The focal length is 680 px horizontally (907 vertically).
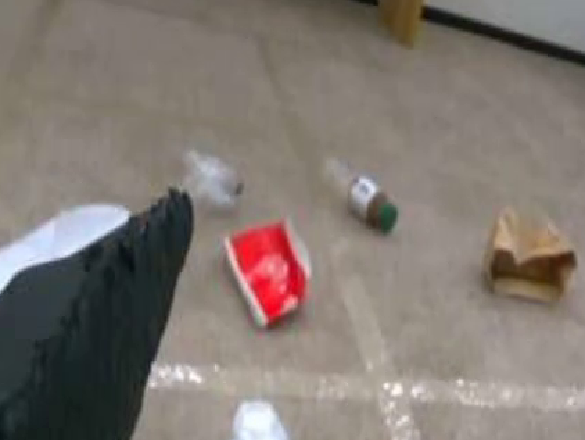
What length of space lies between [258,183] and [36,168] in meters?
0.363

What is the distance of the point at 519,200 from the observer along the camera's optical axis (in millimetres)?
1526

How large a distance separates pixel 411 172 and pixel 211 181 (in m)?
0.547

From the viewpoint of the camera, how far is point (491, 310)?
3.658 ft

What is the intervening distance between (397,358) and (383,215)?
320mm

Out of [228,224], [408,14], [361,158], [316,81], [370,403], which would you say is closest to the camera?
[370,403]

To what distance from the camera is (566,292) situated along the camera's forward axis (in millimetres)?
1221

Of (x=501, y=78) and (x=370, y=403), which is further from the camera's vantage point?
(x=501, y=78)

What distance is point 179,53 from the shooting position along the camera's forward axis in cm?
175.8

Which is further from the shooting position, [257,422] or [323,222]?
[323,222]

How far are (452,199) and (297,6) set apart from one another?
116.5 cm

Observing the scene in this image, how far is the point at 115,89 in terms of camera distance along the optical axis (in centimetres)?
147.7

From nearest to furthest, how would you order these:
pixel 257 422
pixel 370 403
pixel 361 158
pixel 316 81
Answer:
pixel 257 422 < pixel 370 403 < pixel 361 158 < pixel 316 81

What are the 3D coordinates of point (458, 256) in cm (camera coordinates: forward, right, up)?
(124.3, 31.5, -5.1)

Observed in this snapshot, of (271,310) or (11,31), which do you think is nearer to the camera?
(271,310)

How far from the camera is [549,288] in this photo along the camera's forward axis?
118.4 cm

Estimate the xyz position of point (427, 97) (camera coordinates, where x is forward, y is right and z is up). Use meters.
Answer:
(1.979, 0.408, 0.274)

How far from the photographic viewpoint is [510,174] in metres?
1.647

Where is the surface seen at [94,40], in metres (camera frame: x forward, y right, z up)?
(1.679, -0.446, 0.313)

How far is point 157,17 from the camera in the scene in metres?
1.936

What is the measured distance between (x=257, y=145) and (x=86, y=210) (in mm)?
445

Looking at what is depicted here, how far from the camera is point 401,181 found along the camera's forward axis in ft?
4.770

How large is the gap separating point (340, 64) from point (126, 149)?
90.4 centimetres
